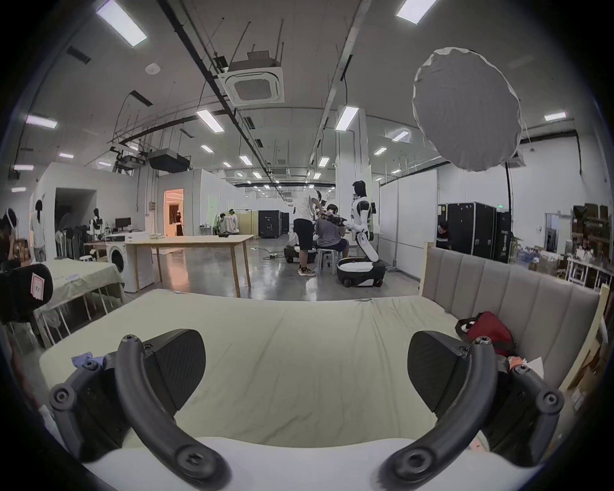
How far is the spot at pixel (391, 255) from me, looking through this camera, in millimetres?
The camera is separated from the spot at pixel (391, 255) by 3363 millimetres.
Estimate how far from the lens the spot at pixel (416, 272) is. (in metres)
The distance from the camera to the spot at pixel (416, 272) is 2.625 metres.
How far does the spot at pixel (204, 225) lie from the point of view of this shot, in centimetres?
The distance between the lens and the spot at pixel (204, 225) is 633.9 centimetres.
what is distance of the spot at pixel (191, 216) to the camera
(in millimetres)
The camera sees the spot at pixel (191, 216) at a depth of 6183 millimetres.
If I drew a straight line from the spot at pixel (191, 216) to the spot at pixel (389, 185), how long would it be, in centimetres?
The spot at pixel (389, 185) lies at a distance from the spot at pixel (191, 216) of about 689.9 centimetres.
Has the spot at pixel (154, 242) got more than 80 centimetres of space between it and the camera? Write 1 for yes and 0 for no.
1
